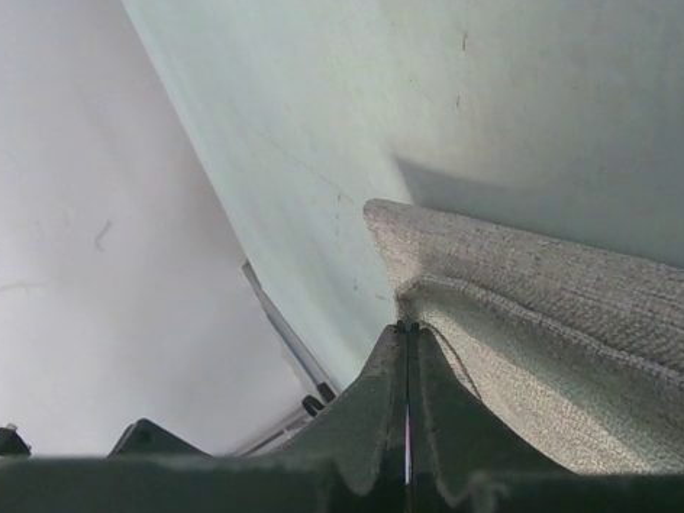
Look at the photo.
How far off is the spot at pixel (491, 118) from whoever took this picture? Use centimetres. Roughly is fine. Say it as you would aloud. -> eleven centimetres
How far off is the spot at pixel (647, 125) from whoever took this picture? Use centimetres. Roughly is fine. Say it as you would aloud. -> eight centimetres
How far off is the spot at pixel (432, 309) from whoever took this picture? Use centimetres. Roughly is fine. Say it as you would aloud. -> sixteen centimetres
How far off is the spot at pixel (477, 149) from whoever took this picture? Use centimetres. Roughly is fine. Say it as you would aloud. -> twelve centimetres
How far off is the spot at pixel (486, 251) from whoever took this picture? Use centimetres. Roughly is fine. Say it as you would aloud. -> thirteen centimetres
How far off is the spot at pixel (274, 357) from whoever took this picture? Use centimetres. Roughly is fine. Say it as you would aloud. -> eighty-eight centimetres
